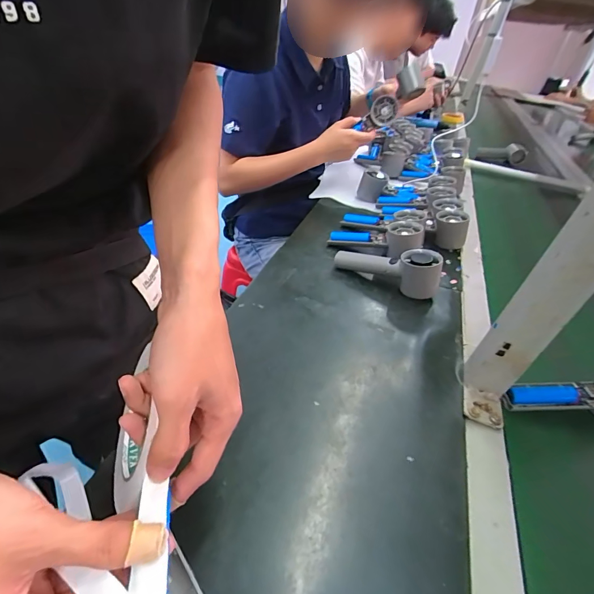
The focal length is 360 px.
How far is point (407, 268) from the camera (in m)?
0.543
